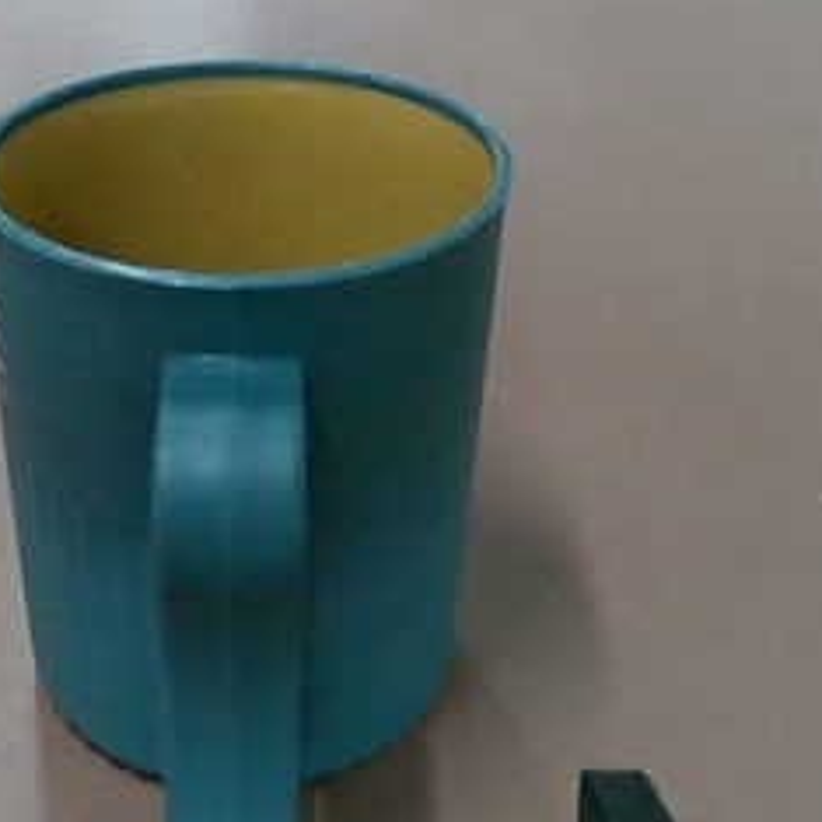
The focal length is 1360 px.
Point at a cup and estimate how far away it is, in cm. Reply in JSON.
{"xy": [201, 526], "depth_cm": 15.7}
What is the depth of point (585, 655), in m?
0.24
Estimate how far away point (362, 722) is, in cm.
21.1
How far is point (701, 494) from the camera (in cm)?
28.4
